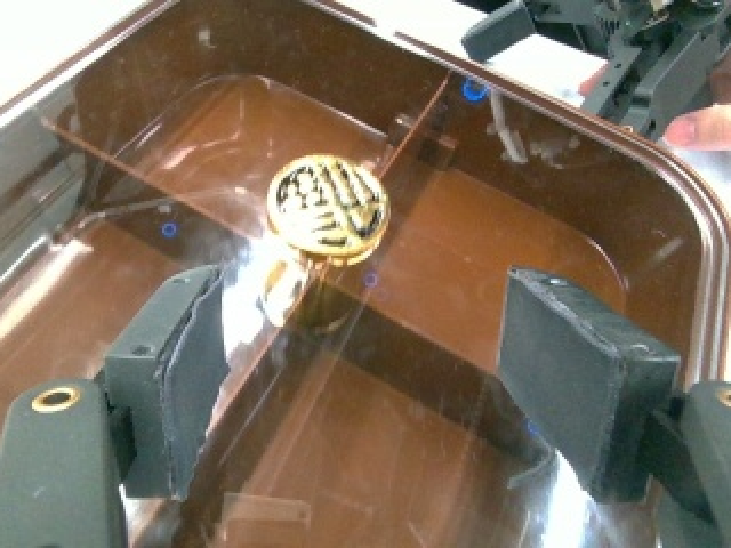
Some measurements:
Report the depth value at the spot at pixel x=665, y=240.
Looks like 22.0 centimeters.
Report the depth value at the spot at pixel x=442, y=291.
Looks like 23.0 centimeters.
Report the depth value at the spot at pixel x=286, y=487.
Looks like 17.6 centimeters.
